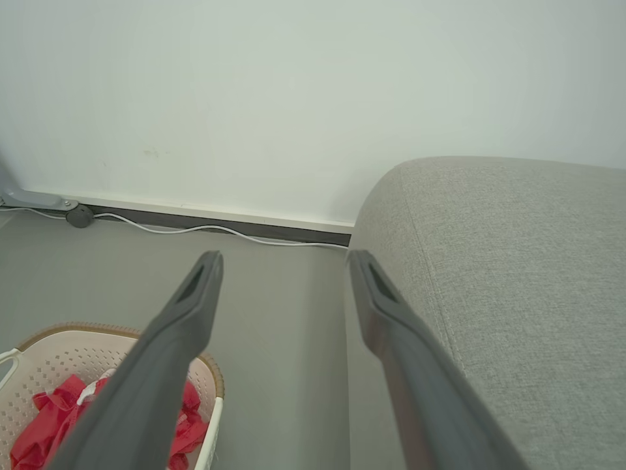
Who is nearer to the camera, the basket at pixel <45, 353> or the spot at <235, 244>?
the basket at pixel <45, 353>

Estimate how far from the lens the spot at <208, 196> is. No need to be exact.
746 millimetres

Depth reading at the spot at <30, 43>? No need to be exact.
533 millimetres

Depth to the spot at <83, 318>, please. No need to be exact.
563 millimetres

The spot at <209, 214>: how much farther than the spot at <137, 20>? No need to be exact.
258 millimetres

I want to know how far the spot at <478, 21> is from the camera. No need to be exact.
455 millimetres

